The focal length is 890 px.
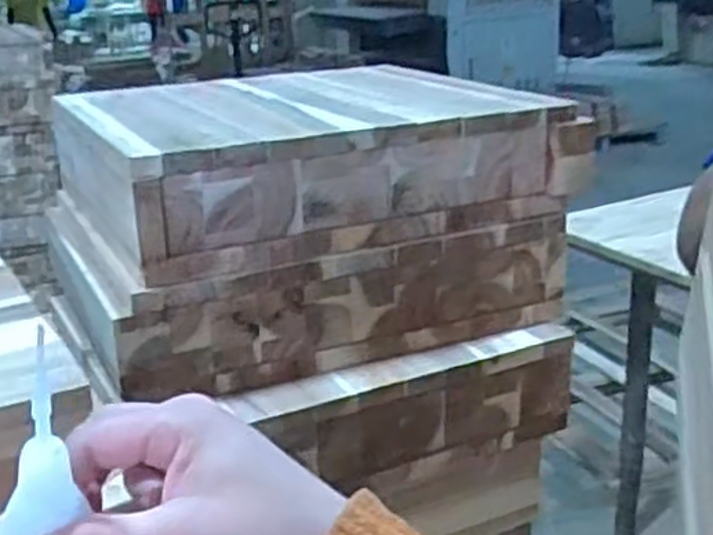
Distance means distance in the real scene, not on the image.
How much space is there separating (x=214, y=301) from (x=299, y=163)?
0.125 m

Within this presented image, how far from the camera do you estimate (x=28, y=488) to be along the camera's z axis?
298 millimetres

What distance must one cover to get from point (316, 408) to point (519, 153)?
282mm

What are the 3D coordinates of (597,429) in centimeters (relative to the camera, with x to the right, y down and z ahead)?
(69.1, 46.5, 258.0)

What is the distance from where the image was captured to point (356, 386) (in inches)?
28.21

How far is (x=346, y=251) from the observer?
2.359ft

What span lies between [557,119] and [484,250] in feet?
0.418

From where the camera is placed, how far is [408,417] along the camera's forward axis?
0.742 m

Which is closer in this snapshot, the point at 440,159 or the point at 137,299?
the point at 137,299

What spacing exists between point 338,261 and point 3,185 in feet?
5.175

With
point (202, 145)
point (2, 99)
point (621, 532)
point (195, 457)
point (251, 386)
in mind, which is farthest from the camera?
point (621, 532)

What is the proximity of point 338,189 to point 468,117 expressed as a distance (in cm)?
12.6

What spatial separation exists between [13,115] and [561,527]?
187.1cm

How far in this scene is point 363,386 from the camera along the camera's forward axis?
28.16 inches

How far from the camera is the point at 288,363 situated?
72.1cm

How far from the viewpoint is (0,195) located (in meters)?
2.068

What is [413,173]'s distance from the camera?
0.728 meters

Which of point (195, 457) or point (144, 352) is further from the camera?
point (144, 352)

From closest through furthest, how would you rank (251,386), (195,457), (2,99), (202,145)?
(195,457), (202,145), (251,386), (2,99)

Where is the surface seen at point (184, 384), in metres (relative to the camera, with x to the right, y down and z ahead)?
(-0.135, 0.091, 0.688)

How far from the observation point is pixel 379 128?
27.60 inches

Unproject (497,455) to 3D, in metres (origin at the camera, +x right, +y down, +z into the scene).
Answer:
(0.127, 0.171, 0.812)

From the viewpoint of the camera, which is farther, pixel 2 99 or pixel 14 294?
pixel 2 99
